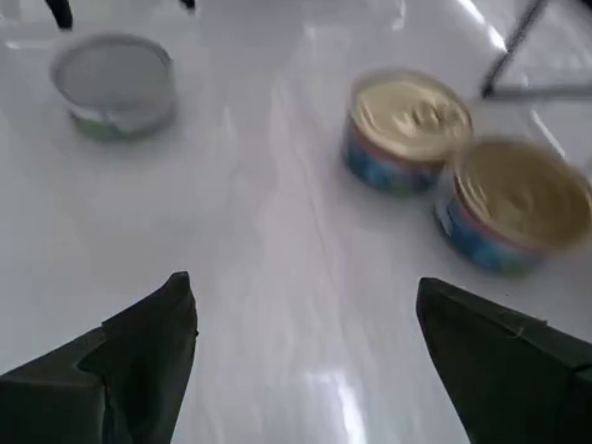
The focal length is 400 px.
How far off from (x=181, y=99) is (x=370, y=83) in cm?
15.6

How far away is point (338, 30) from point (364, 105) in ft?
0.581

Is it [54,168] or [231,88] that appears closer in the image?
[54,168]

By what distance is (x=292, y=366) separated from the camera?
0.718ft

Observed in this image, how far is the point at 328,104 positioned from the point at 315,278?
6.63 inches

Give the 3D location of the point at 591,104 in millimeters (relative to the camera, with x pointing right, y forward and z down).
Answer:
(275, 385, -110)

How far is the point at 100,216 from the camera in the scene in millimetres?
260

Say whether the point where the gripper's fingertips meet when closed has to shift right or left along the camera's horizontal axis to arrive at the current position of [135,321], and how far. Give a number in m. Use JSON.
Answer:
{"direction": "left", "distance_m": 0.036}

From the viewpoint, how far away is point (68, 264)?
238 millimetres

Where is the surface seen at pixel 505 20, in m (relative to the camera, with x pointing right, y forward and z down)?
(0.233, 0.458, -0.226)

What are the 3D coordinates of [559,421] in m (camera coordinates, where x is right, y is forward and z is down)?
(0.040, 0.063, 0.031)

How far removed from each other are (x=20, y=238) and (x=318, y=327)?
19.6 centimetres

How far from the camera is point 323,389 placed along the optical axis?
21.4 cm

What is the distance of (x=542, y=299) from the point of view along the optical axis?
260 millimetres

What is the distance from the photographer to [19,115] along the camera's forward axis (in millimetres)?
306

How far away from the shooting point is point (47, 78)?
1.094ft

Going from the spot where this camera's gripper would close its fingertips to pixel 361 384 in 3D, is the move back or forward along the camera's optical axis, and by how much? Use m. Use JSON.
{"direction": "forward", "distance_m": 0.108}

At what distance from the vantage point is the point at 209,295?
23.8cm

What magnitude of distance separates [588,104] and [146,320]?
0.451 metres

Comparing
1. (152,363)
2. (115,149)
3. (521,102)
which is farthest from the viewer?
(521,102)

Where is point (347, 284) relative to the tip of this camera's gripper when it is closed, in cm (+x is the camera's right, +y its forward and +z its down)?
(2.7, 14.2, 1.9)

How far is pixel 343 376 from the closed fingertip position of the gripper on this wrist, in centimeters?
12.9

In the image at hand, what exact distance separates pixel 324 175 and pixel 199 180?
9.3 centimetres

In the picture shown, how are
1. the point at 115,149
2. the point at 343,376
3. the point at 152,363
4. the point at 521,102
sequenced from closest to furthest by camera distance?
the point at 152,363
the point at 343,376
the point at 115,149
the point at 521,102

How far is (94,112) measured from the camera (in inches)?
10.79

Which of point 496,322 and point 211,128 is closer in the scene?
point 496,322

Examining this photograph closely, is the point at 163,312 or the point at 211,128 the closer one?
the point at 163,312
